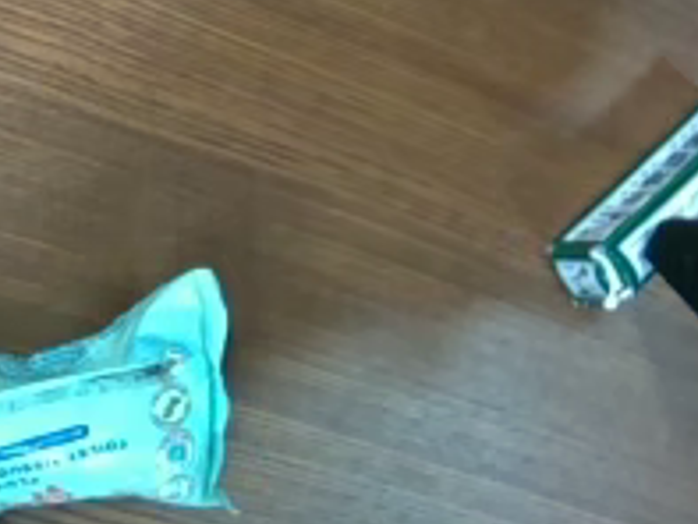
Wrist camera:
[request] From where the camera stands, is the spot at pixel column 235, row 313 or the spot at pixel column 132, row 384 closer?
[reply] spot at pixel column 132, row 384
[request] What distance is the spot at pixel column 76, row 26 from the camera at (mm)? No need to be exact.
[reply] 356
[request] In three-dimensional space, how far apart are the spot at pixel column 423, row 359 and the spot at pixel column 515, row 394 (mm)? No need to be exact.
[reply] 44
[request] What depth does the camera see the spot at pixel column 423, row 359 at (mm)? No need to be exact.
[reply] 439
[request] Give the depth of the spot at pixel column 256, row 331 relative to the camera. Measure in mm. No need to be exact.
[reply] 403
